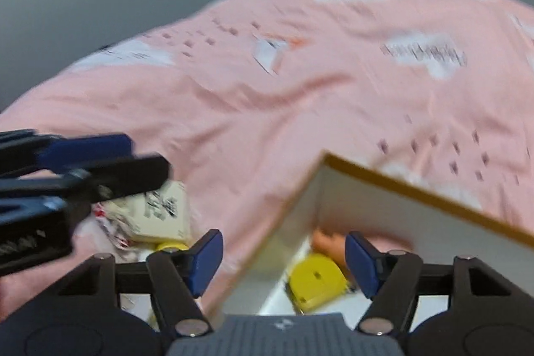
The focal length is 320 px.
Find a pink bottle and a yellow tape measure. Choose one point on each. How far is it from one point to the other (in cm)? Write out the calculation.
Pink bottle: pixel (330, 241), depth ≈ 30.5 cm
Yellow tape measure: pixel (317, 282), depth ≈ 28.2 cm
Difference in the image plane ≈ 3.7 cm
Depth difference = 30.5 − 28.2 = 2.3 cm
Total distance = √(difference in the image plane² + depth difference²) = √(3.7² + 2.3²) = 4.4 cm
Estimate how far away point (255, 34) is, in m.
0.559
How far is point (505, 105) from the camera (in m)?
0.427
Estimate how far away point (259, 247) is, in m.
0.208
